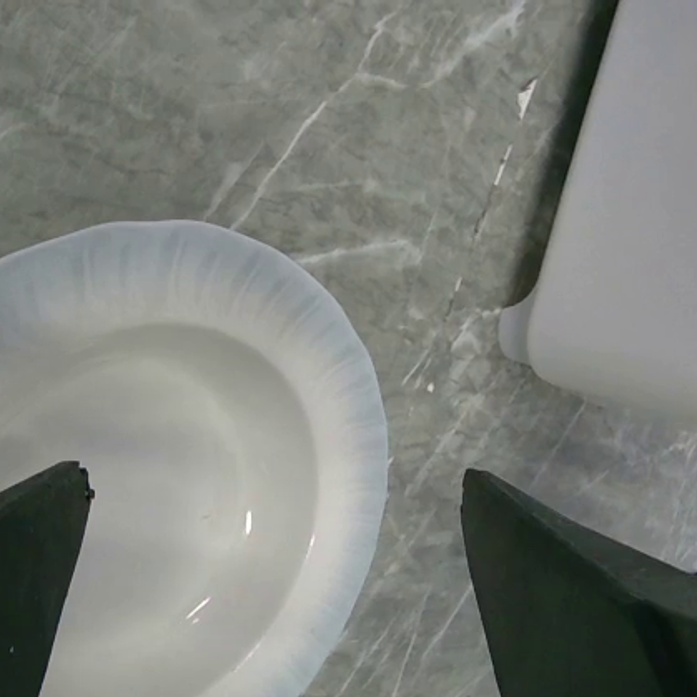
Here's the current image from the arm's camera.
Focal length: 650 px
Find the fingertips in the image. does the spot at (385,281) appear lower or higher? Higher.
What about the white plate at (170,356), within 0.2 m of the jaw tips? Yep.
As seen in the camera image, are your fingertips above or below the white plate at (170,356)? Below.
